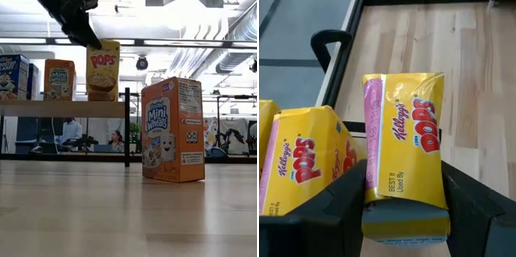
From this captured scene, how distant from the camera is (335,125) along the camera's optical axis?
14.8 cm

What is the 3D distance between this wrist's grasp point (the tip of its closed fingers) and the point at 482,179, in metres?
0.30

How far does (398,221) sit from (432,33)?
52.3cm

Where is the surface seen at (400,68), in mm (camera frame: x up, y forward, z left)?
(129, 497, -28)

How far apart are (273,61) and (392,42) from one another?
164.9 cm

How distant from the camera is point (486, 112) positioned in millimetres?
421

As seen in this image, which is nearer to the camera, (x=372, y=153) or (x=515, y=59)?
(x=372, y=153)

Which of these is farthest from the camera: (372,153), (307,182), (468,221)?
(307,182)

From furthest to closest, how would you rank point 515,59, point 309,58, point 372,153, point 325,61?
point 309,58 > point 325,61 > point 515,59 > point 372,153

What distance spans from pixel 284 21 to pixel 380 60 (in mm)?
1993

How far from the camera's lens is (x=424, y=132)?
3.60 inches

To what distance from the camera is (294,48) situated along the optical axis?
6.152 feet

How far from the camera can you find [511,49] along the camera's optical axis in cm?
47.8

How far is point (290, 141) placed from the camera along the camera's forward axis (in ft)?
0.42

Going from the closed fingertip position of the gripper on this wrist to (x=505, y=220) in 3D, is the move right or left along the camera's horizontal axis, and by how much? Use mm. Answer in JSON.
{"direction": "right", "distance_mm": 21}

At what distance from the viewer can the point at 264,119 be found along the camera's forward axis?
0.476 feet

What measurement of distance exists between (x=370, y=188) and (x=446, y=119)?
14.31 inches

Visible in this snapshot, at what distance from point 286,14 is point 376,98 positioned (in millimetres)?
2467

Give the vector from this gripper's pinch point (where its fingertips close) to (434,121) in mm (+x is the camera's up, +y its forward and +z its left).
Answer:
(23, -13, -12)

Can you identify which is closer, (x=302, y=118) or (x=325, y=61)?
(x=302, y=118)

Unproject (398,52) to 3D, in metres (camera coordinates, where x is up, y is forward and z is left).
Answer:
(0.170, 0.518, -0.024)

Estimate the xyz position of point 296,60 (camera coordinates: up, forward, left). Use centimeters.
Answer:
(53.8, 180.8, 72.0)

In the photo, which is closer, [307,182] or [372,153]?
[372,153]

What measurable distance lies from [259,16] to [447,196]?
8.757 feet

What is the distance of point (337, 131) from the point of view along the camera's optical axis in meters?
0.15

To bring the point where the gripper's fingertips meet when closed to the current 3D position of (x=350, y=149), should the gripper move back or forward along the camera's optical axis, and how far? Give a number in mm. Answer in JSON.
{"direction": "forward", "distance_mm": 64}

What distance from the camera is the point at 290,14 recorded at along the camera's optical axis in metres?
2.11
